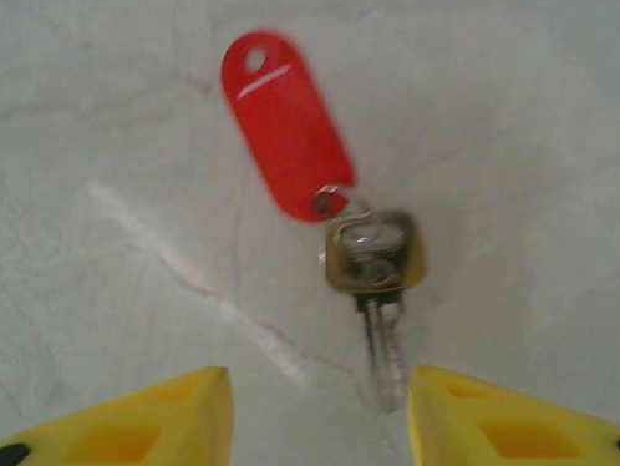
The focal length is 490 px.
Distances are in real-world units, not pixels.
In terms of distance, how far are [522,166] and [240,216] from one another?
7.0 cm

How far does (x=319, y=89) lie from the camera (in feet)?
0.383

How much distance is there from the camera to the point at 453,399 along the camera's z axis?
77 mm

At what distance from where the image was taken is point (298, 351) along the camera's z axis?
13.2 centimetres

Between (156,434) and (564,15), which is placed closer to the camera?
(156,434)

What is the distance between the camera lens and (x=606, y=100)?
10.3cm

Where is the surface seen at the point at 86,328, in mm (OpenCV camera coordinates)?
(-66, 28, 147)

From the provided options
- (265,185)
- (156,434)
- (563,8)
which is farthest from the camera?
(265,185)

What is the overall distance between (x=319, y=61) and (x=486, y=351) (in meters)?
0.081

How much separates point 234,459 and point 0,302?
8.7 centimetres

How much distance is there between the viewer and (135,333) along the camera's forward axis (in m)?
0.143

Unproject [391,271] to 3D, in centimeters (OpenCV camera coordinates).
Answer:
(2.0, 0.9, 11.9)

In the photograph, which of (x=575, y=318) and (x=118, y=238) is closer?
(x=575, y=318)

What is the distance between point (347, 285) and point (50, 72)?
10.0 centimetres

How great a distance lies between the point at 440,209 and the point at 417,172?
10 mm

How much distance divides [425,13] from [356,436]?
0.355 ft

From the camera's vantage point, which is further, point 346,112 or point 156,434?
point 346,112

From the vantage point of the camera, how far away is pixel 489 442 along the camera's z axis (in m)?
0.066

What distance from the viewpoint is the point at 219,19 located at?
4.67 inches

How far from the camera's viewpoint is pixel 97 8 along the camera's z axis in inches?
4.93

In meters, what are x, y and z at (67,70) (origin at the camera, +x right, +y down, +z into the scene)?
(-0.066, -0.044, 0.131)

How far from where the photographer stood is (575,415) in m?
0.071

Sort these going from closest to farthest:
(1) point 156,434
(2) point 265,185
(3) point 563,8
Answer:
(1) point 156,434 < (3) point 563,8 < (2) point 265,185
